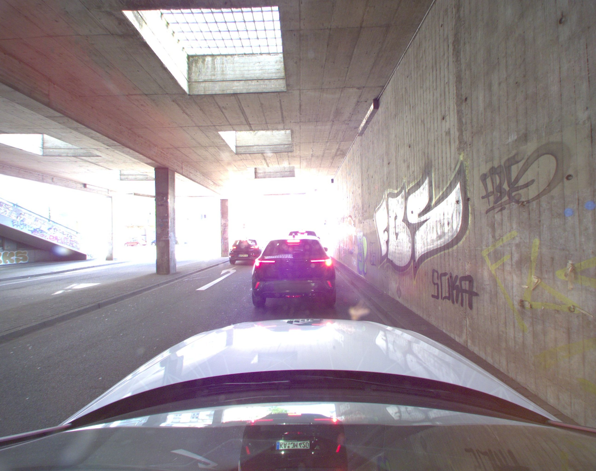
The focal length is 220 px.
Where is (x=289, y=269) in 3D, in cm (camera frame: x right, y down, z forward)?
(-25, 69, 437)

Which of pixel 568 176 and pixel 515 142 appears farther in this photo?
pixel 515 142

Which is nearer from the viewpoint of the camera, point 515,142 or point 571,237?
point 571,237

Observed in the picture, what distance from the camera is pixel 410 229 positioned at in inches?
163

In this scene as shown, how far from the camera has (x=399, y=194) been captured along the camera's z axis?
461cm

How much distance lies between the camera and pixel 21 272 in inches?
415

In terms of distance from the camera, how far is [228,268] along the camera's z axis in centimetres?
1041

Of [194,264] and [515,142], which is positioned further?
[194,264]

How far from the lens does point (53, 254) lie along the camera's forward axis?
15.1 meters

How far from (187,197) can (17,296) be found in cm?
1266

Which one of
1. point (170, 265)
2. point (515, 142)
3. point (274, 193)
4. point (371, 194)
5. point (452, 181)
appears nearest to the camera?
point (515, 142)

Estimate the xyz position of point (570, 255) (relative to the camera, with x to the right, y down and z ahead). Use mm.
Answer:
(2059, 162, 1710)

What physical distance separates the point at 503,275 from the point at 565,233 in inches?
26.8

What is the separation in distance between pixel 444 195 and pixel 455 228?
0.50 m

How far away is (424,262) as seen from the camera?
3706mm

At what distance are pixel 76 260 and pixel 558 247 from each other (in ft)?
73.5

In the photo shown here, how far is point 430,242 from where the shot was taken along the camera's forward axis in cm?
356

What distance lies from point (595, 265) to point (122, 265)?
17.2 metres

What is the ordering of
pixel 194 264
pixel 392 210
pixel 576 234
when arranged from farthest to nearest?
pixel 194 264
pixel 392 210
pixel 576 234

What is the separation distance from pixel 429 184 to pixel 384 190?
6.37 feet

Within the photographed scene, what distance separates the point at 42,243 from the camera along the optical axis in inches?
533

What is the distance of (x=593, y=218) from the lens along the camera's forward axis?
62.0 inches

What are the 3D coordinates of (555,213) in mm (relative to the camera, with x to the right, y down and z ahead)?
(2034, -160, 1790)
